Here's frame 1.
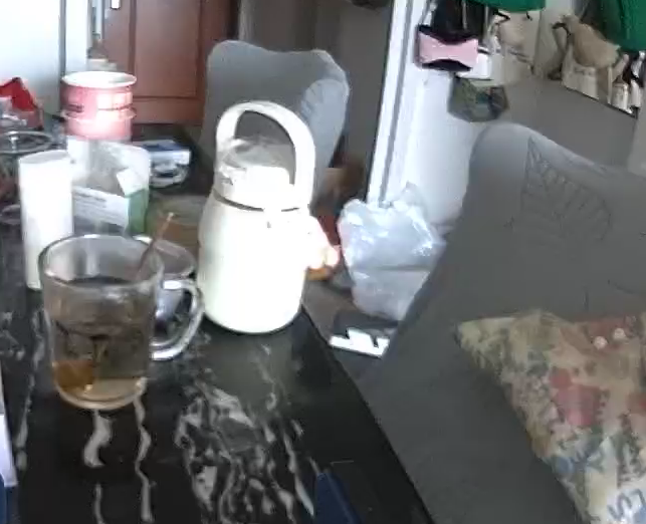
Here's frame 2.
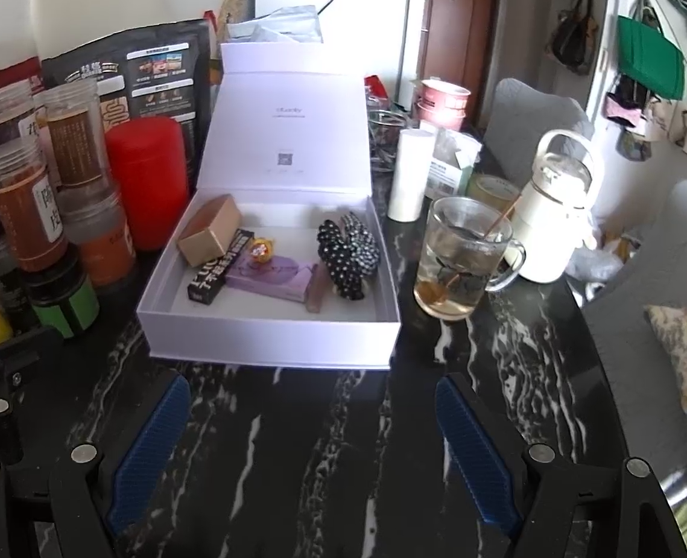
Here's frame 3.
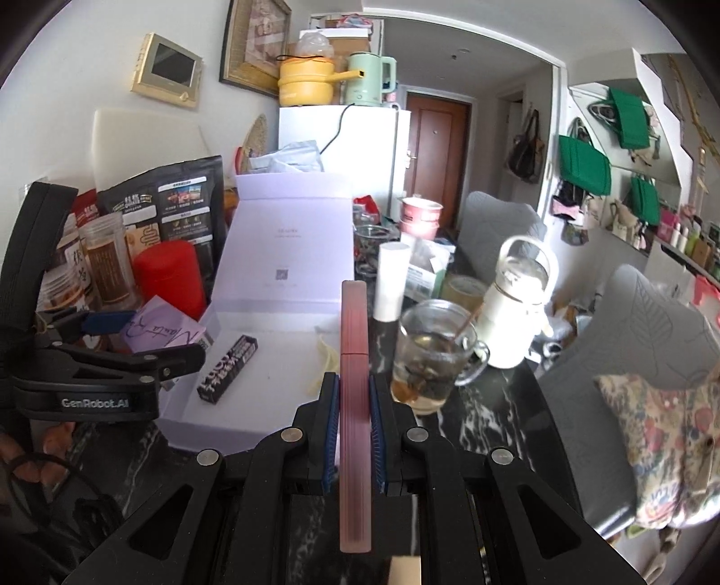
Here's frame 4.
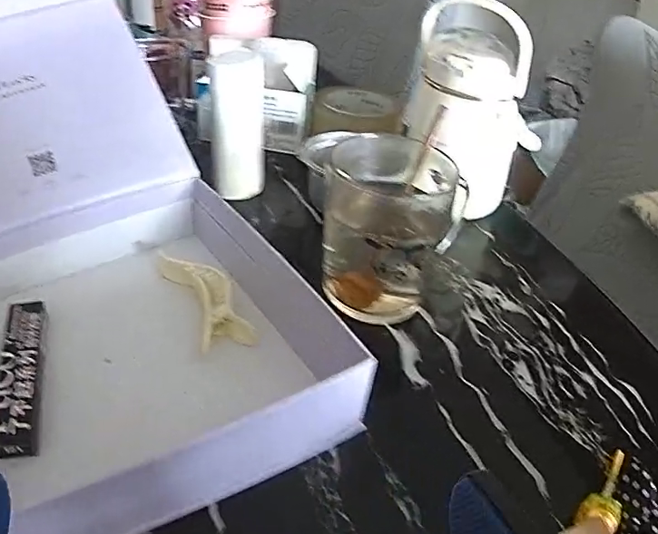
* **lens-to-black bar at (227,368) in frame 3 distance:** 322 mm
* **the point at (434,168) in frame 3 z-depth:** 3406 mm
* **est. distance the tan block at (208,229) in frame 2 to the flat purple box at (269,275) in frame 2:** 79 mm
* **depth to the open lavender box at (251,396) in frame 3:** 313 mm
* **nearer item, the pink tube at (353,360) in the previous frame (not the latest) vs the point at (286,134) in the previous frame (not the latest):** The pink tube at (353,360) in the previous frame (not the latest)
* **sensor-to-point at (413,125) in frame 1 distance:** 2183 mm
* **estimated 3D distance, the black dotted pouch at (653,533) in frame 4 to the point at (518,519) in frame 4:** 229 mm
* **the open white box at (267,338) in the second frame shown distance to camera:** 296 mm
